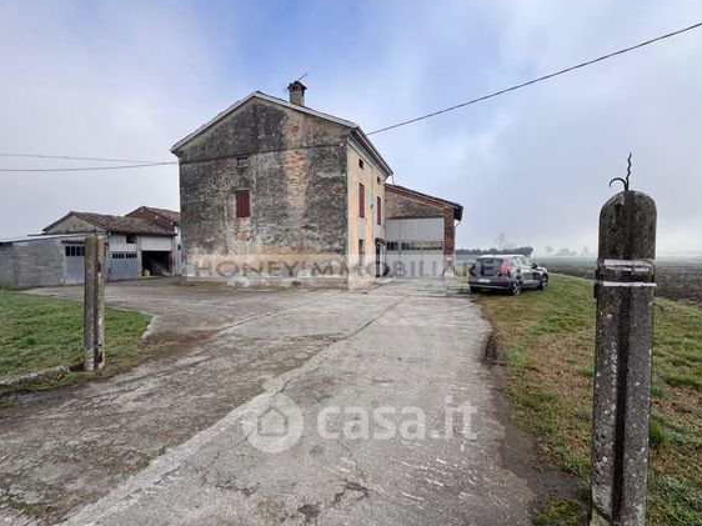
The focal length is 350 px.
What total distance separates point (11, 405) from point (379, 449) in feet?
13.3

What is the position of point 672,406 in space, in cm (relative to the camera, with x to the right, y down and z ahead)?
(337, 150, 362)

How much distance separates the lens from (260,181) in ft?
53.8

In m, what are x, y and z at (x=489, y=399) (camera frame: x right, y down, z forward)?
(1.54, 1.52, 3.90)

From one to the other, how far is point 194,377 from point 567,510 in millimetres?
4165

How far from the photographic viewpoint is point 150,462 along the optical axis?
8.98ft

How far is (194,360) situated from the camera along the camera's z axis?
5.34 metres

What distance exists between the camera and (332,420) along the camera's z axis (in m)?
3.40

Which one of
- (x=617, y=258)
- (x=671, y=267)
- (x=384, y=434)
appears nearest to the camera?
(x=617, y=258)

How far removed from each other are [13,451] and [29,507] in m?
1.01

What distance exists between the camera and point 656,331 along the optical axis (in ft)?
22.7

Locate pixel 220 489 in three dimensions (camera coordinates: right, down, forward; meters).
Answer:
(-0.88, 1.53, 2.40)

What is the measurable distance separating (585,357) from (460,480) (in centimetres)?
388

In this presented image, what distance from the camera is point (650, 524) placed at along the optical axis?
6.60 feet

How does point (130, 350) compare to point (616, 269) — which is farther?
point (130, 350)

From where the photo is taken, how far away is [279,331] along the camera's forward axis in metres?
7.19

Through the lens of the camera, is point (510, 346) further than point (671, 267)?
No

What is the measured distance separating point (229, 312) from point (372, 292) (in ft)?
21.3

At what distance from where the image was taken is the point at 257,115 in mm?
16297

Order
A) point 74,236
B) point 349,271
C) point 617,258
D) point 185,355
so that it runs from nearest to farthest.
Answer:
point 617,258 < point 185,355 < point 349,271 < point 74,236

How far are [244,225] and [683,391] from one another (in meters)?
15.9

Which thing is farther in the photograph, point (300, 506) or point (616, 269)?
point (300, 506)

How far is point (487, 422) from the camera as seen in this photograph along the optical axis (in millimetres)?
3338
